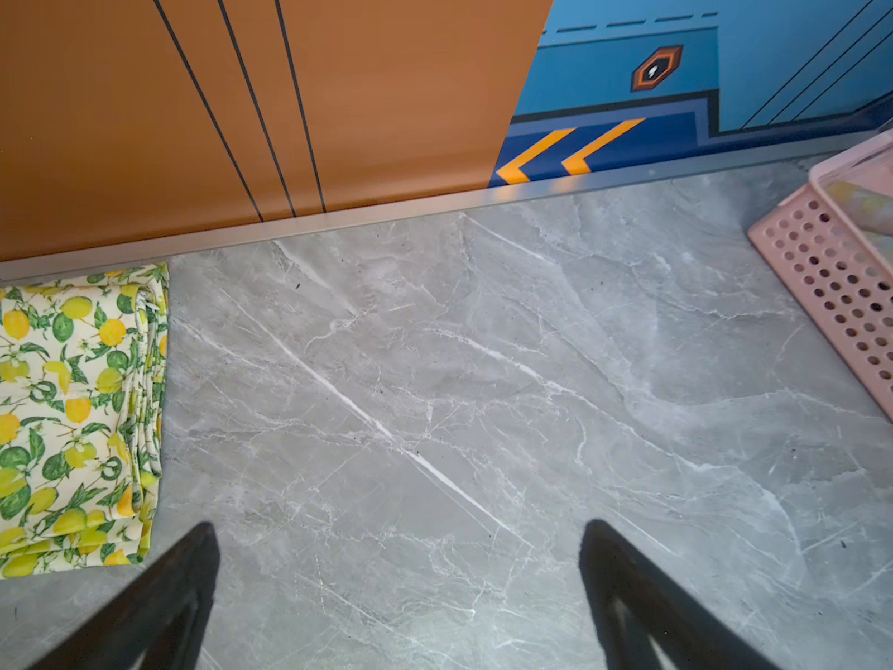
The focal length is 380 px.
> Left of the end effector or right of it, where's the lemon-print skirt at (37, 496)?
Left.
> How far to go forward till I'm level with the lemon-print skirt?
15.0 cm.
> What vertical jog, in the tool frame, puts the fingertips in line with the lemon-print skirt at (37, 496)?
16.1 cm down.
